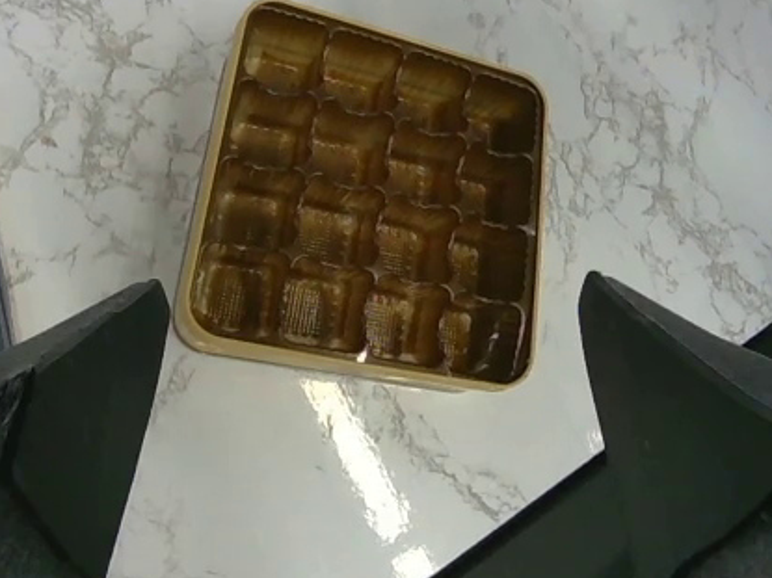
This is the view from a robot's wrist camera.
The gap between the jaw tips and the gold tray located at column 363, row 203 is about 24.8 cm.
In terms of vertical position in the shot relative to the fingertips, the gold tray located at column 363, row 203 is further up.
